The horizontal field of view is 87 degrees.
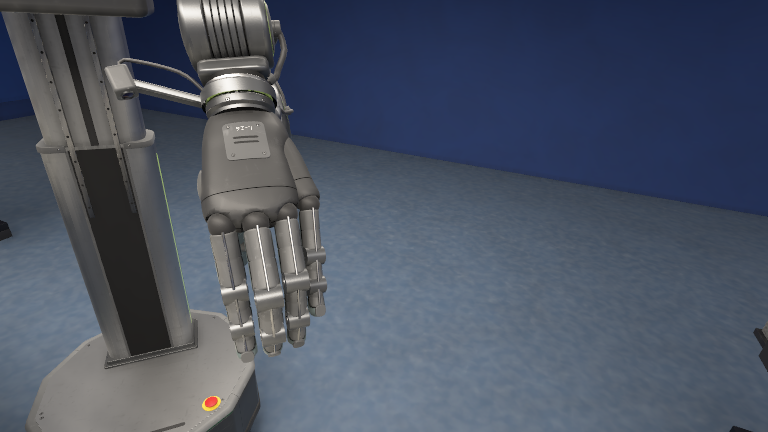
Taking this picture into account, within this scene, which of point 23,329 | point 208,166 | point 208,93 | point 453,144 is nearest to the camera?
point 208,166

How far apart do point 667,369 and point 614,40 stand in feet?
8.031

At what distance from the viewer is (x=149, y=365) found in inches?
48.43

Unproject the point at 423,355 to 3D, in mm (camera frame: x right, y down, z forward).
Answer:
(162, 573, 1669)

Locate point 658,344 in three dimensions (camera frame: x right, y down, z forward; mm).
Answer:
(1215, 569, 1798)

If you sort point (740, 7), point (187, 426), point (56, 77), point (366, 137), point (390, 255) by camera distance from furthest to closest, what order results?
point (366, 137)
point (740, 7)
point (390, 255)
point (187, 426)
point (56, 77)

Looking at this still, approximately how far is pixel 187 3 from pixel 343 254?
202.6 centimetres

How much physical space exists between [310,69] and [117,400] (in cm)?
356.2

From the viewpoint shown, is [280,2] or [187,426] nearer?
[187,426]

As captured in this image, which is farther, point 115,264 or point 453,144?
point 453,144

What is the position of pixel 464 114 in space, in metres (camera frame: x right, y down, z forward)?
(0.729, -0.920, 3.680)

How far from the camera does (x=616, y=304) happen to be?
6.695 feet

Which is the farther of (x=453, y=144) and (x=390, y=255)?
(x=453, y=144)

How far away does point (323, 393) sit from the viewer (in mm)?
1479

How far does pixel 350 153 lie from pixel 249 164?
3710 millimetres

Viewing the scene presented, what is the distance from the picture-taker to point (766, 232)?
287.1cm

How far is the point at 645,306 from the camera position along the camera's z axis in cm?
203.8

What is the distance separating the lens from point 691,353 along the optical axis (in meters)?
1.758

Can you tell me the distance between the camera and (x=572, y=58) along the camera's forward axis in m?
3.191

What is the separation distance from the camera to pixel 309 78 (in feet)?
13.529

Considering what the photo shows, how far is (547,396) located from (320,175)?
2.437 m

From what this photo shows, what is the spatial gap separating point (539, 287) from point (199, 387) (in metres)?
1.665

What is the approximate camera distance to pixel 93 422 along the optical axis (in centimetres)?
105.7
